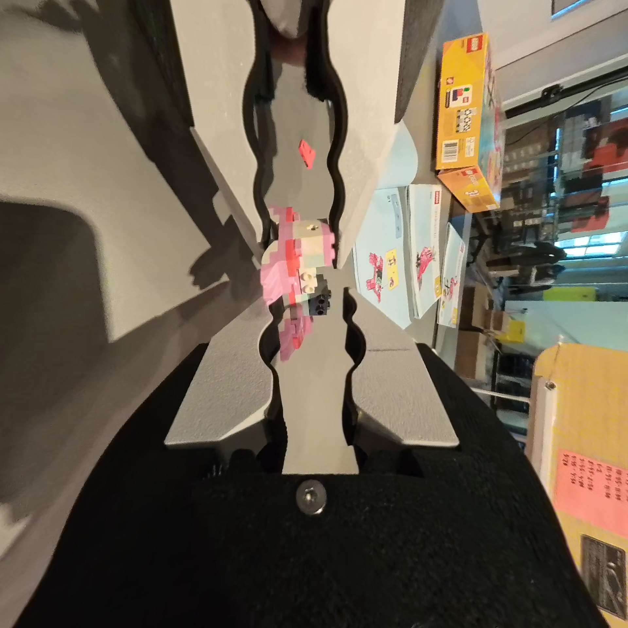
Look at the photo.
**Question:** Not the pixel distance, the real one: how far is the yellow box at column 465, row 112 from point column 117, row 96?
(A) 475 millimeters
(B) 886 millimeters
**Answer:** (A)

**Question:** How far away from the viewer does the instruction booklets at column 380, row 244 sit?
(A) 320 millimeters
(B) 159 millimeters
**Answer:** (A)

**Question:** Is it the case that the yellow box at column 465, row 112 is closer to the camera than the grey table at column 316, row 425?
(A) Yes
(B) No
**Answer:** (B)

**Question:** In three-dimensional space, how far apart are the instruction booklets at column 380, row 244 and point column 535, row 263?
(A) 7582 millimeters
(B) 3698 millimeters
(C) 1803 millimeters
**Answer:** (B)

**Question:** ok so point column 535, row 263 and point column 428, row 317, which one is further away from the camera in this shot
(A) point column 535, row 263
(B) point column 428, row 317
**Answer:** (A)

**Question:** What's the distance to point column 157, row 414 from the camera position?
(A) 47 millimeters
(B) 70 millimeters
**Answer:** (B)

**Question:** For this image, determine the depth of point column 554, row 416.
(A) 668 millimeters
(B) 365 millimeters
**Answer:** (B)

